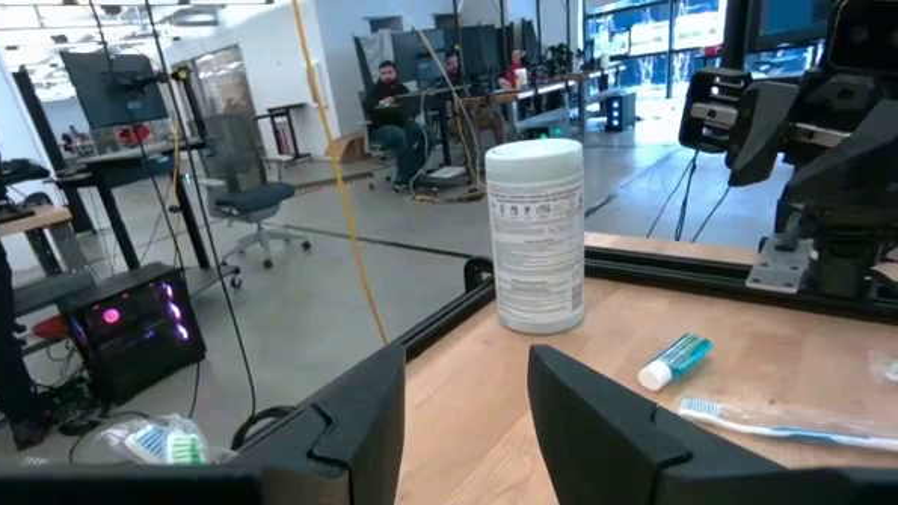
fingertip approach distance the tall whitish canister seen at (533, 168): 41.5 cm
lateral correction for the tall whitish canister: right by 10.6 cm
